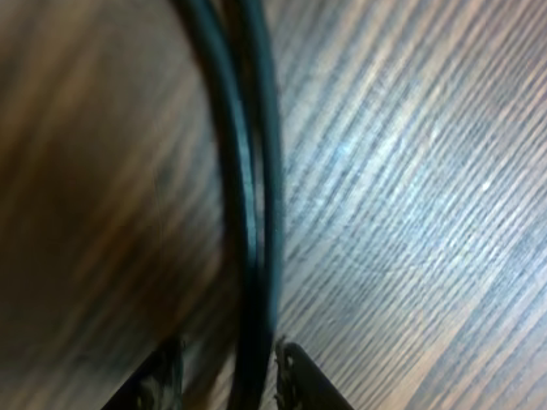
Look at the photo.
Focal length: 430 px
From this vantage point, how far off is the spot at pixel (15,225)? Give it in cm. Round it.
Approximately 7 centimetres.
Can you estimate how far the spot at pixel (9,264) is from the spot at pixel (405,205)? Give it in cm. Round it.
Roughly 8 centimetres.
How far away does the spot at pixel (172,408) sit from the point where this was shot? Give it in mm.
81 millimetres from the camera.
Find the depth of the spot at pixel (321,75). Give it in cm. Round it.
8 centimetres.
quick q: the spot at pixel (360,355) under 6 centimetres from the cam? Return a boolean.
False
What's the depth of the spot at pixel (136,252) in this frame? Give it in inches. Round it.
Depth: 3 inches.
